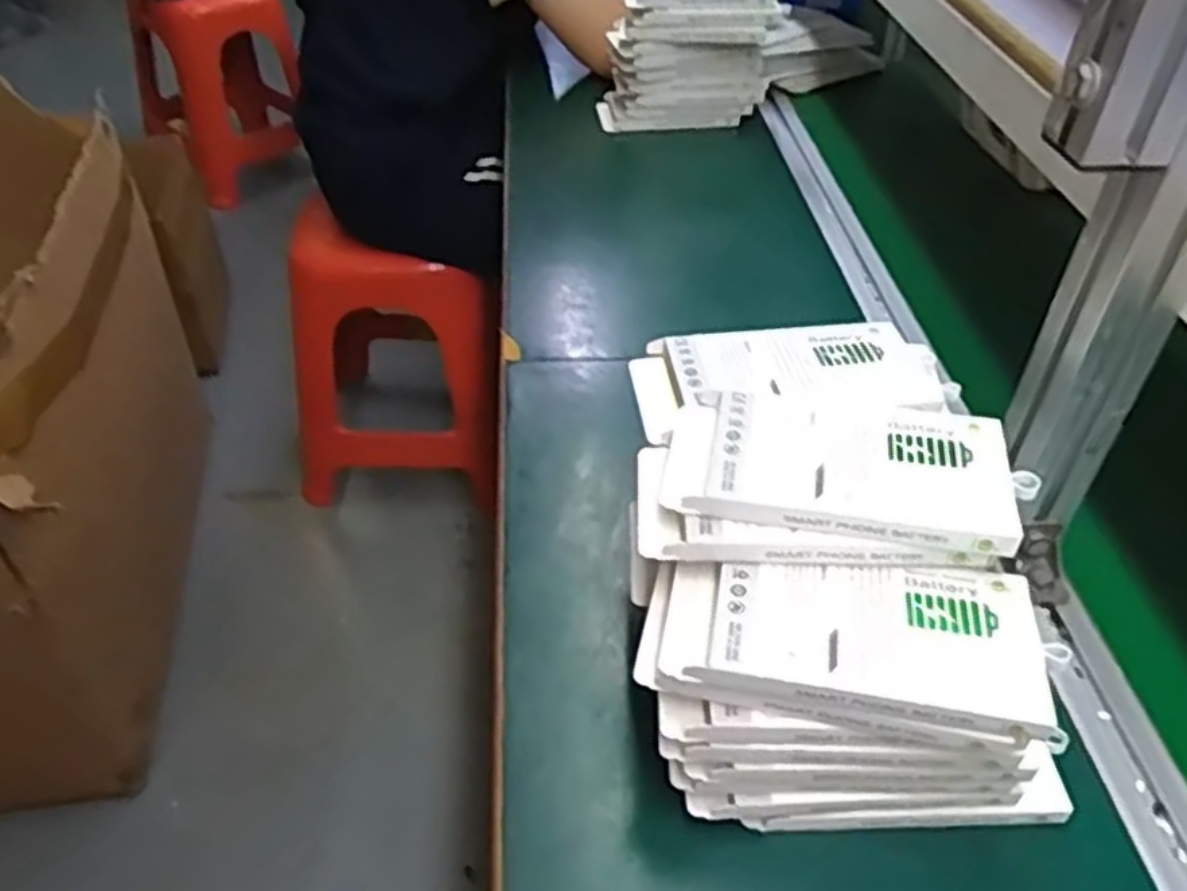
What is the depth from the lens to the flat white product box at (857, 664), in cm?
38.8
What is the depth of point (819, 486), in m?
0.41
